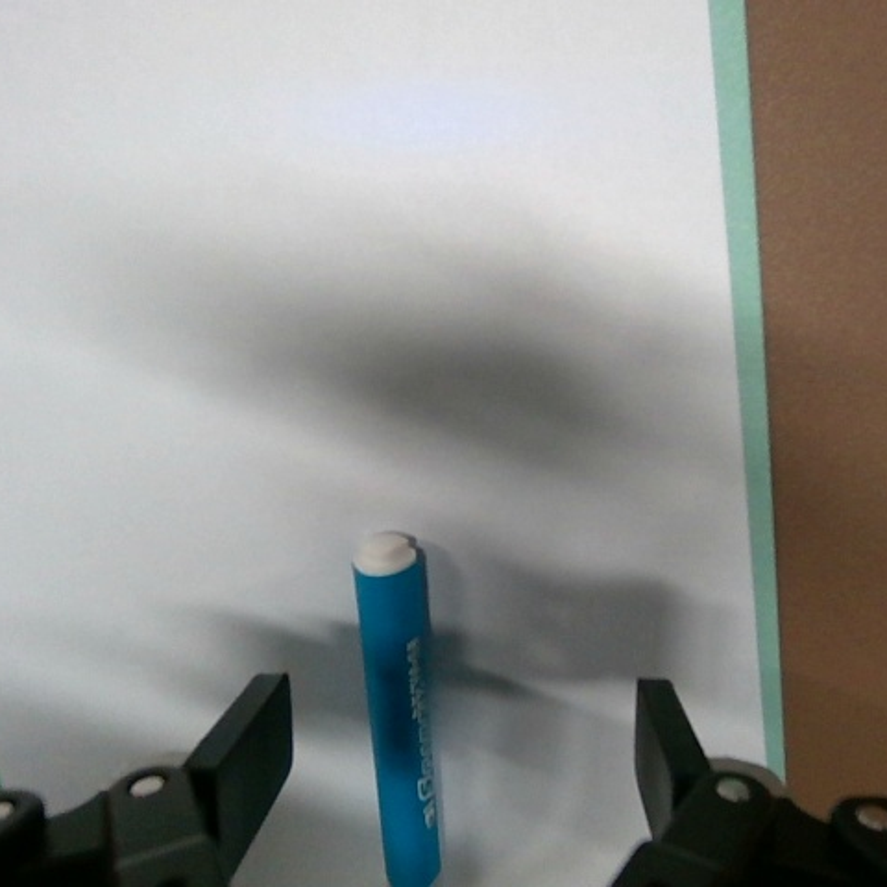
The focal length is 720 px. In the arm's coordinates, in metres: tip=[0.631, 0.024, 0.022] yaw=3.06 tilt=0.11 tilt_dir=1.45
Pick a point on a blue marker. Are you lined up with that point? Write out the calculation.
Blue marker: pixel (400, 721)
Spot straight below the gripper: (474, 652)
Error right in the image ≈ -0.018 m
Error up in the image ≈ -0.013 m
Image right, in the arm's axes = (cos(yaw), sin(yaw)) = (cos(3.06), sin(3.06)) = (-0.997, 0.082)
Image up, in the arm's axes = (-sin(yaw), cos(yaw)) = (-0.082, -0.997)
Move = error right × image right + error up × image up = -0.018 × (-0.997, 0.082) + (-0.013) × (-0.082, -0.997) = (0.019, 0.011) m
Target = tip + move = (0.631, 0.024) + (0.019, 0.011) = (0.650, 0.035) m
Length of the move = √(0.019² + 0.011²) = 0.022 m
Lined up (within 0.02 m)? 0.022 ≥ 0.02, so no
